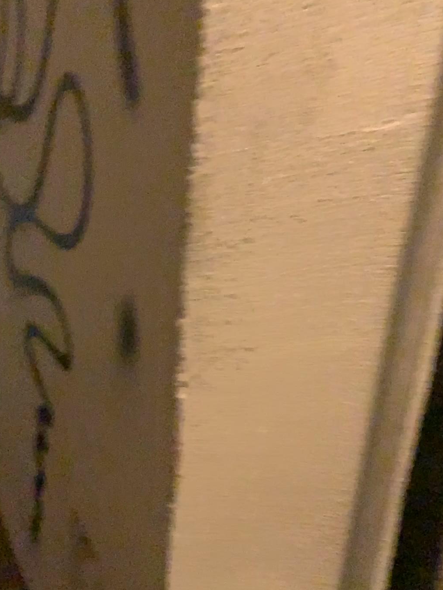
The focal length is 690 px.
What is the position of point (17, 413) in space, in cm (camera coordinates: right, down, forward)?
(-58, 34, 200)

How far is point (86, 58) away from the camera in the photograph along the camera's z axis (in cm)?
103

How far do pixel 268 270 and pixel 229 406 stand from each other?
0.16 m

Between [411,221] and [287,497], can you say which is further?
[287,497]

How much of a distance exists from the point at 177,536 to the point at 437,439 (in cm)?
37

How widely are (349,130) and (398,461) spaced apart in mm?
398

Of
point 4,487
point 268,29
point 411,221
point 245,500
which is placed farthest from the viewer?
point 4,487

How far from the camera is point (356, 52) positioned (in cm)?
65

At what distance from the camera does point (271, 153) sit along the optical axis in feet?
2.21

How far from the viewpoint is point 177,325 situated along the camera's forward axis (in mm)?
757

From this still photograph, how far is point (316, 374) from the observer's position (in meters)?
0.77

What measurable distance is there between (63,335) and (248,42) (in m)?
0.73

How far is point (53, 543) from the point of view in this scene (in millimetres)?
1396

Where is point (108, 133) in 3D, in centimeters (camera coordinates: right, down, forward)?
(-14, -21, 90)

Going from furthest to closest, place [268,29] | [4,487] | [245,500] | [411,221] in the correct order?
1. [4,487]
2. [245,500]
3. [411,221]
4. [268,29]

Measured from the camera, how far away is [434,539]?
96 cm

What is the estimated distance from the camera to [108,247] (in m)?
0.95

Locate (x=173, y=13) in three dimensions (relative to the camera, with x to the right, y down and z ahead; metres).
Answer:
(-0.05, -0.28, 0.71)

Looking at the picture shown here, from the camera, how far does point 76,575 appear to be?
1.27 m

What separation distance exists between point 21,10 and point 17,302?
0.60 meters

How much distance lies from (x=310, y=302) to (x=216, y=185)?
16cm
